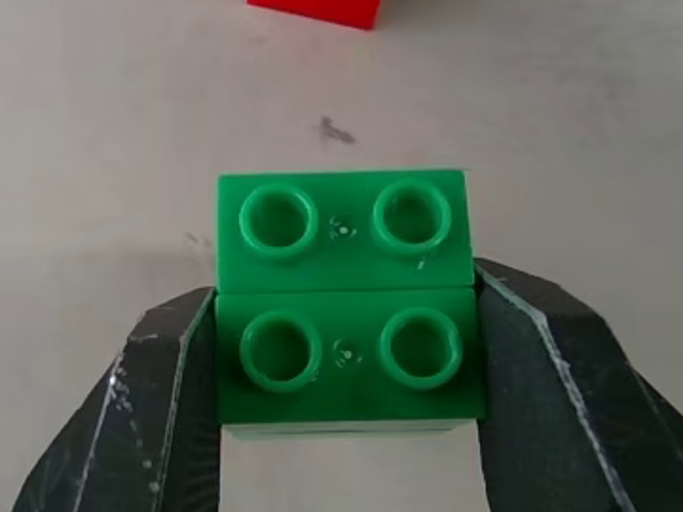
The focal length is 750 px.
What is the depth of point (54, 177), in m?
0.148
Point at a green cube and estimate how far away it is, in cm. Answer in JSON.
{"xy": [380, 228], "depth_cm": 9.5}
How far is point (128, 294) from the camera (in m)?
0.138
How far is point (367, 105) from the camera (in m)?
0.160
